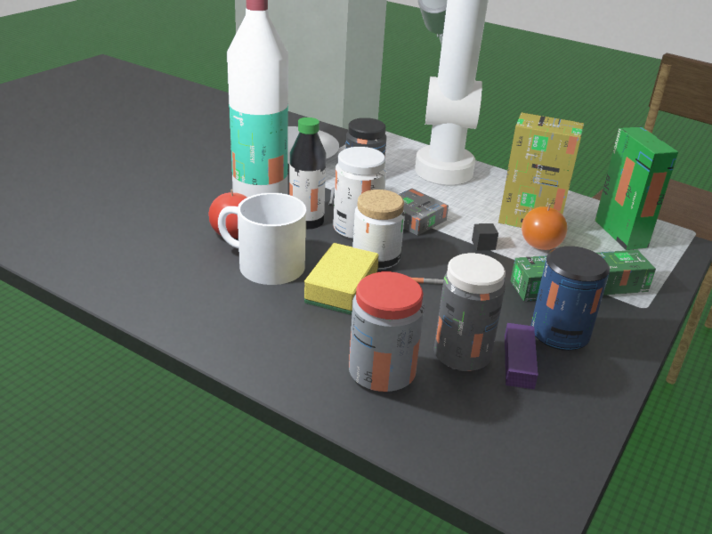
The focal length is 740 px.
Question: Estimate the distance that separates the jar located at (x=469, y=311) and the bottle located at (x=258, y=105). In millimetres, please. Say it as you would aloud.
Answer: Four hundred sixty-nine millimetres

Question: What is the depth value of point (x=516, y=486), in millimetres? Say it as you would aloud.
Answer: Seven hundred thirty-one millimetres

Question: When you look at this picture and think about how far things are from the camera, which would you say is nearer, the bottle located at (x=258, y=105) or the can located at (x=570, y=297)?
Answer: The can

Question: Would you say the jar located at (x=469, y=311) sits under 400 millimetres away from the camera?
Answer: No

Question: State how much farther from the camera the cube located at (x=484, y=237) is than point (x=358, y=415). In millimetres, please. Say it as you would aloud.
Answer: Two hundred eighty-five millimetres

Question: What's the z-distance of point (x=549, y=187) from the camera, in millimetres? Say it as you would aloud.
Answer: One thousand one hundred thirteen millimetres

